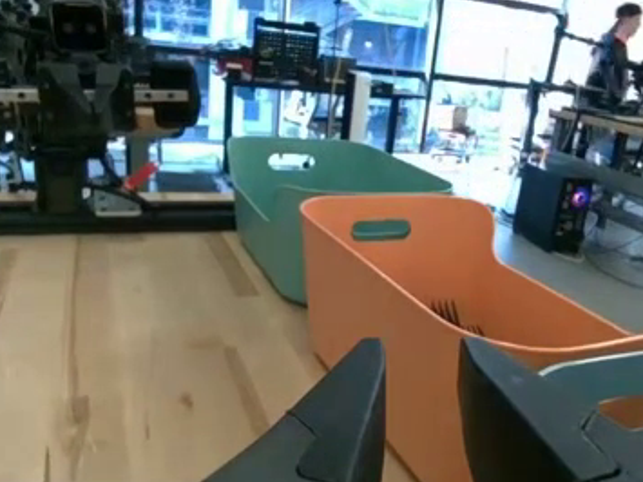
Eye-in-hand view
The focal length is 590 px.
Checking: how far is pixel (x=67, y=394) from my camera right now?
roughly 0.406m
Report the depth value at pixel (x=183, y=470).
roughly 0.342m
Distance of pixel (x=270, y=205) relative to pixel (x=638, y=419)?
roughly 0.537m
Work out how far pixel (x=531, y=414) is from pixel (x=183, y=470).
roughly 0.310m
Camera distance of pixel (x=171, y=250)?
roughly 0.683m
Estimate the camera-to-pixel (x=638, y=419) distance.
roughly 0.299m
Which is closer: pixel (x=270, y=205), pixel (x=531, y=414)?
pixel (x=531, y=414)
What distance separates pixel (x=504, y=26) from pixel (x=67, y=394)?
roughly 5.203m
